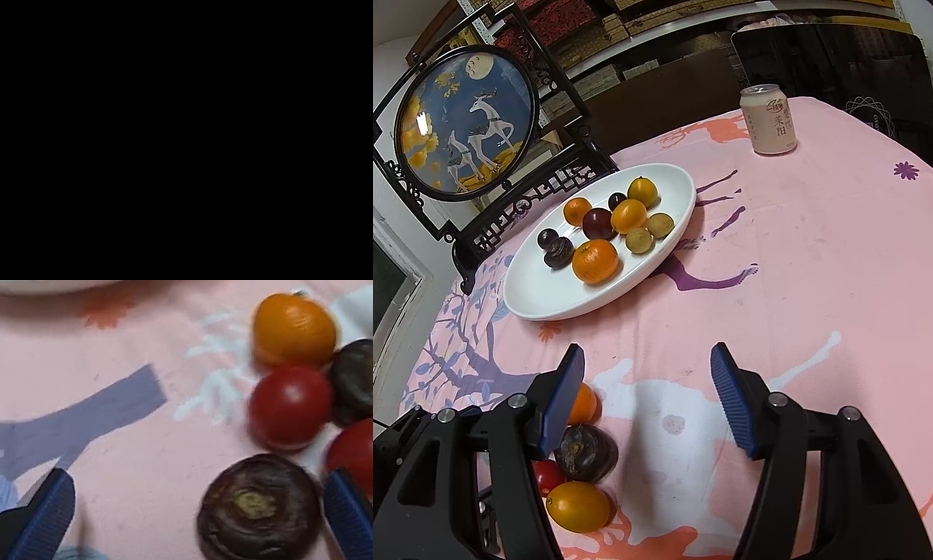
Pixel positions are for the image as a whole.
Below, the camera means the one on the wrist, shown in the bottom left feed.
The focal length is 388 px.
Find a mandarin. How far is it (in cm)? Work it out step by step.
Location: (295, 329)
Edges: (251, 332), (336, 328)
Size in the image = sqrt((336 - 251)**2 + (332 - 328)**2) = 85 px
True size ~ 3.5 cm
Distance from the camera = focal length * true size / size in the image = 388 * 3.5 / 85 = 16.0 cm
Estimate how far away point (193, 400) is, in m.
0.162
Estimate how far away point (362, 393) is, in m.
0.134
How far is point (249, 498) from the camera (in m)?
0.117
